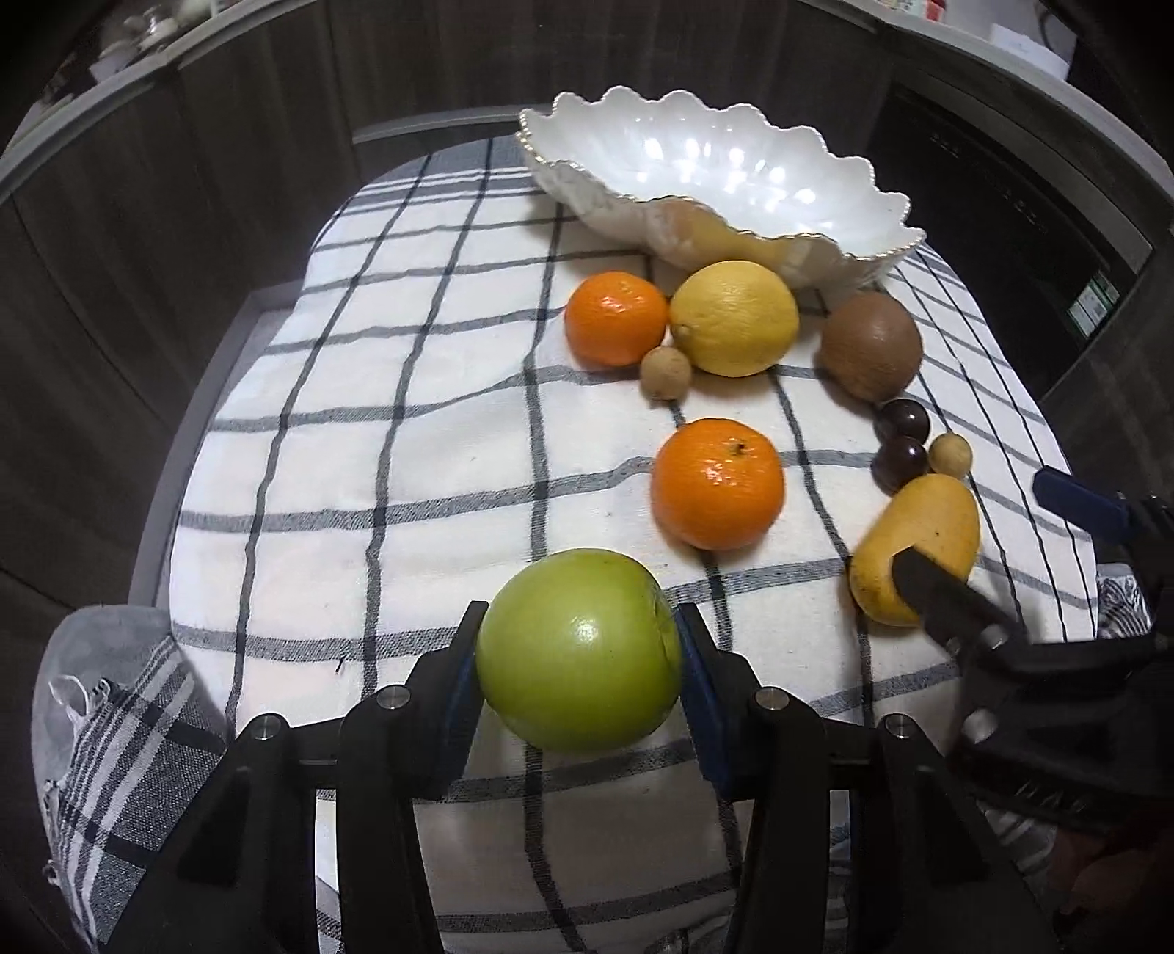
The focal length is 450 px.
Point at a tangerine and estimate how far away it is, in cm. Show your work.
Pixel: (719, 488)
Endpoints: (717, 418), (717, 550)
Apparent span = 550 - 418 = 132 px
True span ≈ 4.3 cm
Depth = focal length · true span / apparent span = 450 · 4.3 / 132 = 14.7 cm
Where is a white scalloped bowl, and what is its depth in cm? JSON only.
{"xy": [695, 183], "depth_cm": 29.8}
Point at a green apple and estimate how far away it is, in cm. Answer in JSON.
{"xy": [577, 641], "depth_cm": 8.0}
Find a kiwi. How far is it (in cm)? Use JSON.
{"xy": [870, 349], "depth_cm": 17.5}
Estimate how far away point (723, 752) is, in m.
0.07
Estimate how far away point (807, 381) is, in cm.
20.8
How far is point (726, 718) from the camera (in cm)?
7.0
